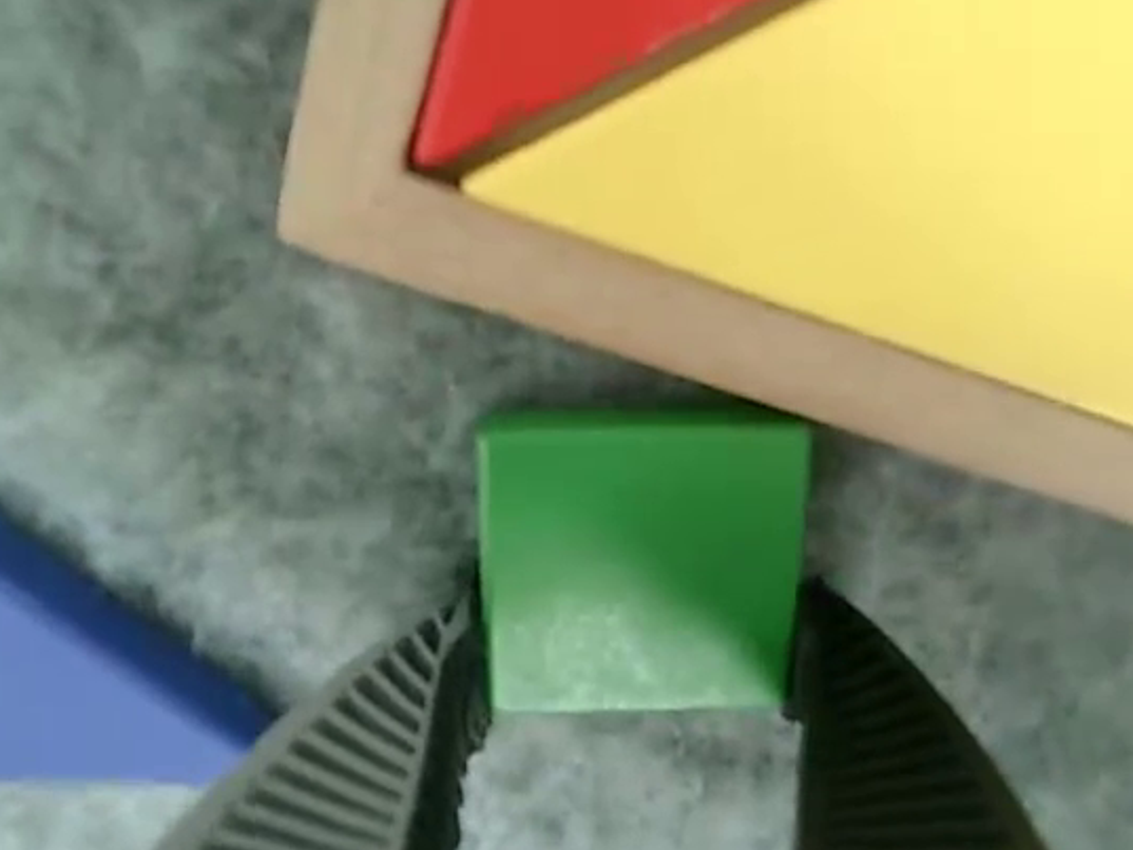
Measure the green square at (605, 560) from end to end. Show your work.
Real size ≈ 3.5 cm
Opposite edges: (483, 562), (801, 558)
Size in pixels = √((801 - 483)² + (562 - 558)²) = 318 px
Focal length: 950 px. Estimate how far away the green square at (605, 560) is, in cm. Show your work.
Depth = focal length × real size / size in pixels = 950 × 3.5 / 318 = 10.5 cm
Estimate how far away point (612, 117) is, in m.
0.084
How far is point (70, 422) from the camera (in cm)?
10.4
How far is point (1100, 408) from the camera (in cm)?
10.0
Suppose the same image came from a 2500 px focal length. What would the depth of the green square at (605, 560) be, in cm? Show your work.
Depth = focal length × real size / size in pixels = 2500 × 3.5 / 318 = 27.5 cm
